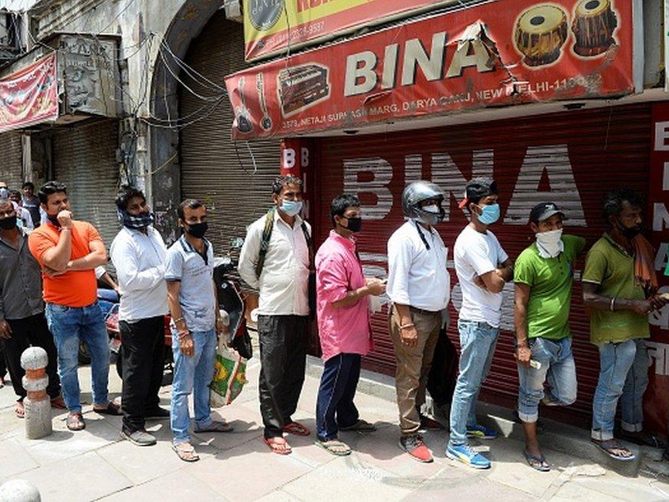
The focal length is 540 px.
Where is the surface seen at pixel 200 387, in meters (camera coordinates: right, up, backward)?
(-1.05, -1.06, -4.23)

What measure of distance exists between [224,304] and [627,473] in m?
3.48

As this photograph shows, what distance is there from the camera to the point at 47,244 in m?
4.25

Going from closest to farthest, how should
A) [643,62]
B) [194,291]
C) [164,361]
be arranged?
[643,62]
[194,291]
[164,361]

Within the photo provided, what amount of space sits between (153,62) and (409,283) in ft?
21.6

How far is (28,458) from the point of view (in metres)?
3.90

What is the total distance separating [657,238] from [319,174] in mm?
3486

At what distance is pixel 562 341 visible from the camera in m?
3.71

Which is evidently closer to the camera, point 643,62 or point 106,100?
point 643,62

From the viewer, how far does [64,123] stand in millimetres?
10052

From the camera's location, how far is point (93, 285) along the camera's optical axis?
4.53m

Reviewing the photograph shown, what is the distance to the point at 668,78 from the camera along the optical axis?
10.5 feet

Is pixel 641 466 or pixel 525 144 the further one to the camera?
pixel 525 144

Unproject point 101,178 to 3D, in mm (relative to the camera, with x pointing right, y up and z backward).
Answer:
(-4535, 1418, -10514)

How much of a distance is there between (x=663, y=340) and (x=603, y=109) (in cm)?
173

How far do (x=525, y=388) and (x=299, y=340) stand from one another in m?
1.65

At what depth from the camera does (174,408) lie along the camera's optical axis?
3927 mm

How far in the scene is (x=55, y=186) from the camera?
4417mm

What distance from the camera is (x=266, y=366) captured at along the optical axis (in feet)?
13.3

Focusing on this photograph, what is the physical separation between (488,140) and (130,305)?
10.7ft

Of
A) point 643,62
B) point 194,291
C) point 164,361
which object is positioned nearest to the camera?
point 643,62

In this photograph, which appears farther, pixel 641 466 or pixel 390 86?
pixel 390 86

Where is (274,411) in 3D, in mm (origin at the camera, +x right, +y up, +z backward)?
(-453, -1204, -4086)
